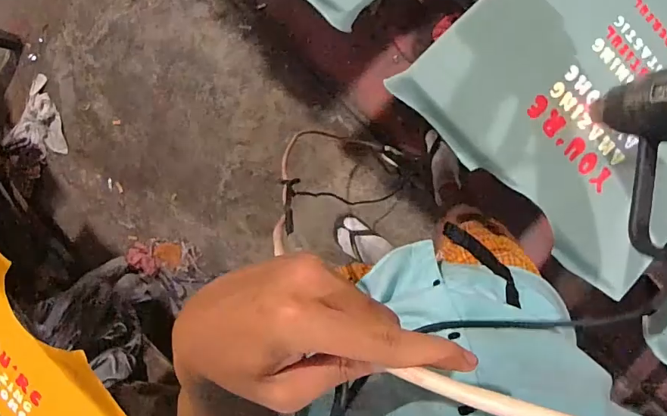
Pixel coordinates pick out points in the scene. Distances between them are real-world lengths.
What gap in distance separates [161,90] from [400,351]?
145.5cm

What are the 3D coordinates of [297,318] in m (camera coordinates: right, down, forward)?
(-0.016, 0.045, 0.188)

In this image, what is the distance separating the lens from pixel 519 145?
492 millimetres

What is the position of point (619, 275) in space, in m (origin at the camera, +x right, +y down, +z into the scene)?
(0.348, 0.095, 0.499)

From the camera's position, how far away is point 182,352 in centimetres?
24.0

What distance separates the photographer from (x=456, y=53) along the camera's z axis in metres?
0.49

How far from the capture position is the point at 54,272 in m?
1.14

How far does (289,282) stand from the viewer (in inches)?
7.86

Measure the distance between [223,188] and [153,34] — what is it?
1.861 ft

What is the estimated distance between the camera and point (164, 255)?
1.47 m

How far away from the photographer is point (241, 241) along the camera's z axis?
1.48m

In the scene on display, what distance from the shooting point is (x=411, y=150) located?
1.36m

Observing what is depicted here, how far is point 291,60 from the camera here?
4.585ft

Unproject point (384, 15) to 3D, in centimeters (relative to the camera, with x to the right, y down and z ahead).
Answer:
(14.7, -59.8, 135.9)
